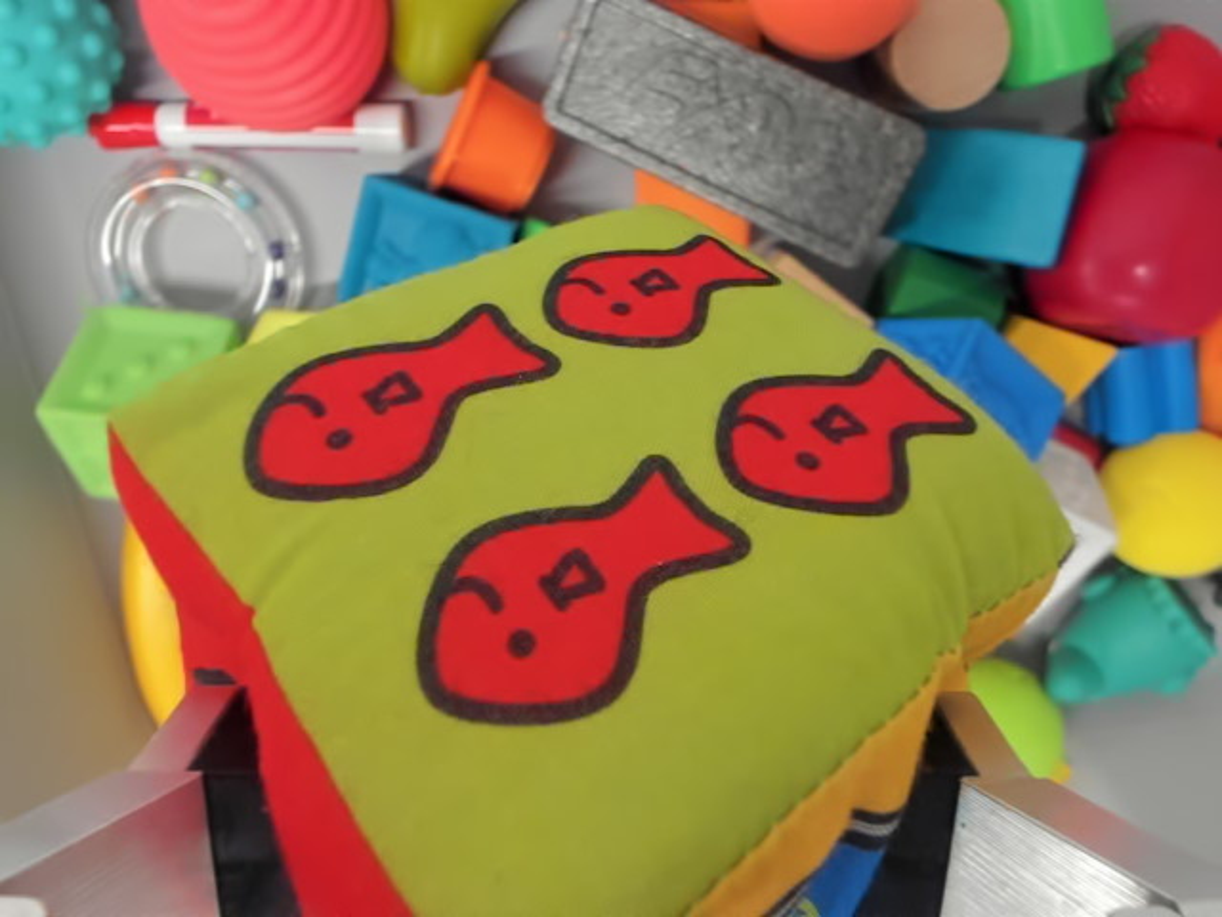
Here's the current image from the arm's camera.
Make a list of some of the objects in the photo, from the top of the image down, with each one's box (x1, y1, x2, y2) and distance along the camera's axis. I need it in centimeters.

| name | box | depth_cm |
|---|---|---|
| gray felt eraser | [544, 0, 924, 267] | 33.4 |
| teal spiky ball | [0, 0, 122, 147] | 34.3 |
| toy strawberry | [1094, 25, 1222, 141] | 35.4 |
| orange plastic cup | [428, 61, 556, 214] | 35.3 |
| red marker | [90, 101, 411, 153] | 37.7 |
| blue toy block | [888, 130, 1086, 267] | 35.3 |
| red toy apple | [1027, 130, 1222, 342] | 34.2 |
| orange plastic cup | [636, 170, 750, 246] | 36.5 |
| blue toy block | [338, 176, 516, 302] | 35.3 |
| green toy block | [873, 246, 1010, 327] | 36.9 |
| green toy block | [36, 306, 241, 499] | 37.2 |
| blue toy block | [876, 319, 1065, 460] | 34.7 |
| blue toy block | [1085, 340, 1201, 447] | 38.6 |
| yellow toy lemon | [1102, 432, 1222, 577] | 38.7 |
| yellow toy lemon | [120, 523, 185, 724] | 41.7 |

